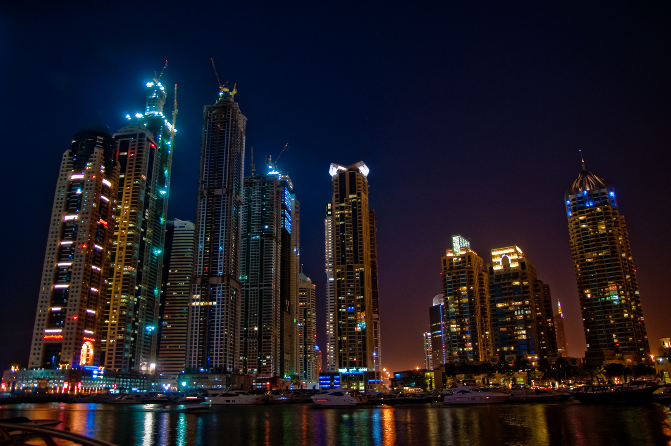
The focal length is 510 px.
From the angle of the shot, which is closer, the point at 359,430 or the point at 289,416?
the point at 359,430

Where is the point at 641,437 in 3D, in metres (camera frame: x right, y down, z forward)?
(23.18, 16.29, 38.38)

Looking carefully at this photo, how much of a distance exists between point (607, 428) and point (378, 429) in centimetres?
2101

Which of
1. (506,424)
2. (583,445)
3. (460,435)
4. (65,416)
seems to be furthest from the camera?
(65,416)

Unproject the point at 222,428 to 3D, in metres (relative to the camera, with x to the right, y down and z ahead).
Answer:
(-12.16, 22.16, 54.50)

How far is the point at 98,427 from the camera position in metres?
55.6

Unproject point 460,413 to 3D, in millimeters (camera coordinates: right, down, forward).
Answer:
(18172, 27618, 73375)

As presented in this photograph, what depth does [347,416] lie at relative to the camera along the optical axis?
7288 cm

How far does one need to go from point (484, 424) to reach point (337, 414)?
31.6m

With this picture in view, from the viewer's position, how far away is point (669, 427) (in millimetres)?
44594

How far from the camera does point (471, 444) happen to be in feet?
121

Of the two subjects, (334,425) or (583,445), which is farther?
(334,425)

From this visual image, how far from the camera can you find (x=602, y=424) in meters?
49.1

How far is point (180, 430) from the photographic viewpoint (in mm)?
52000

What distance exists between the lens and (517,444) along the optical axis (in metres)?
36.5

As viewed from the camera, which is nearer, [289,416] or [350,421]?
[350,421]

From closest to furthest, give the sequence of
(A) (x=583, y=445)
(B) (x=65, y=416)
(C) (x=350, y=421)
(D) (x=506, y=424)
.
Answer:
(A) (x=583, y=445)
(D) (x=506, y=424)
(C) (x=350, y=421)
(B) (x=65, y=416)

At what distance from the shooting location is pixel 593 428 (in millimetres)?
46375

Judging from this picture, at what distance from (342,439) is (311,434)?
5.70 m

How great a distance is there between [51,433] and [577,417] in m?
62.1

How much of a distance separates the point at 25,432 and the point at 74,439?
138 inches

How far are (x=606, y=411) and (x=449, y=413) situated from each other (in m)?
20.7

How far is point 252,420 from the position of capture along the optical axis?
66.9m
